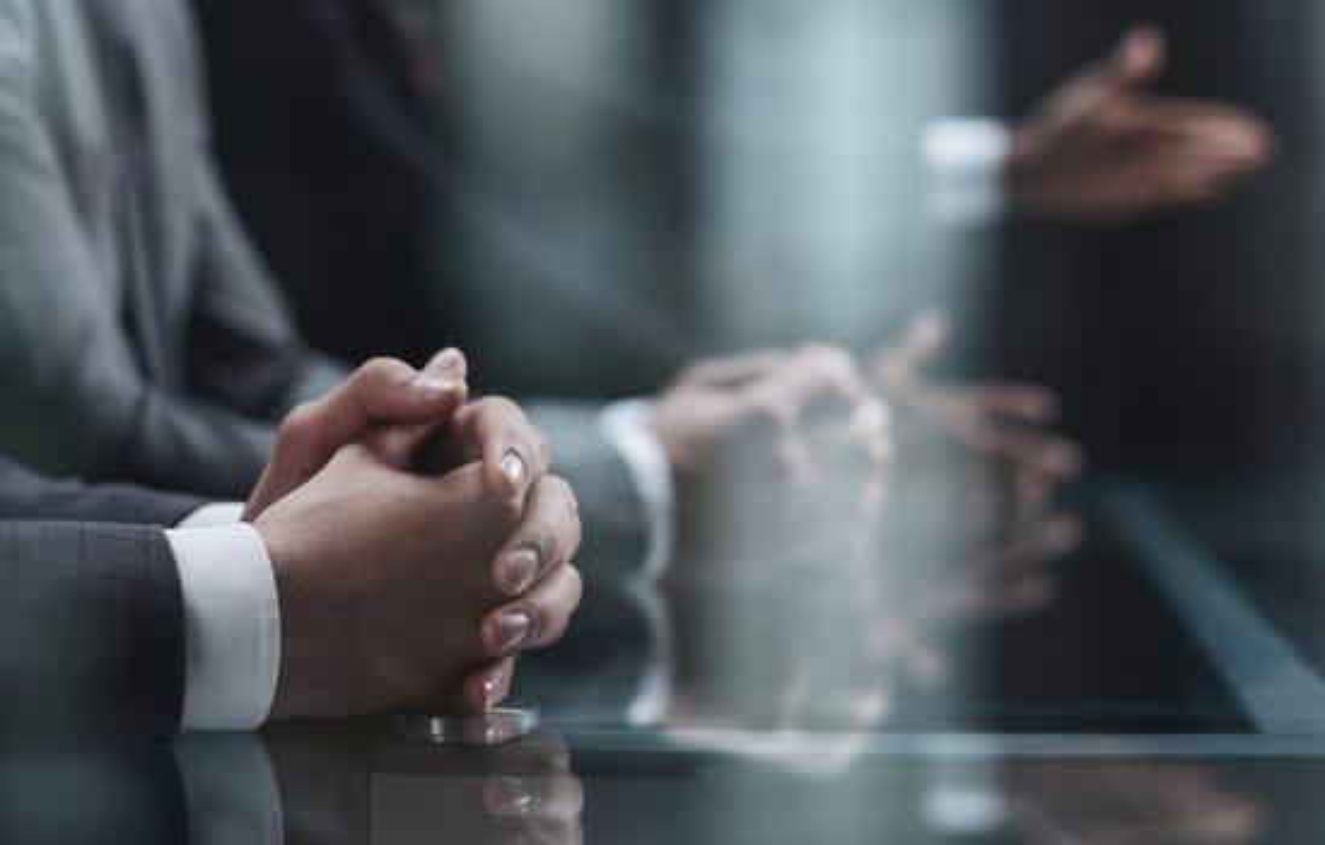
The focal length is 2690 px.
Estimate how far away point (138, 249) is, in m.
1.239
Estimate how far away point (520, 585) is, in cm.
99.8
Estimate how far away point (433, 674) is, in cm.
100.5
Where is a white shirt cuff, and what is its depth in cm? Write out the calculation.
Location: (228, 626)
Opposite edges: (220, 525), (232, 730)
Size in pixels = √((232 - 220)² + (730 - 525)²) = 205 px
True size ≈ 7.5 cm
Depth = focal length · true size / size in pixels = 2690 · 7.5 / 205 = 98.4 cm
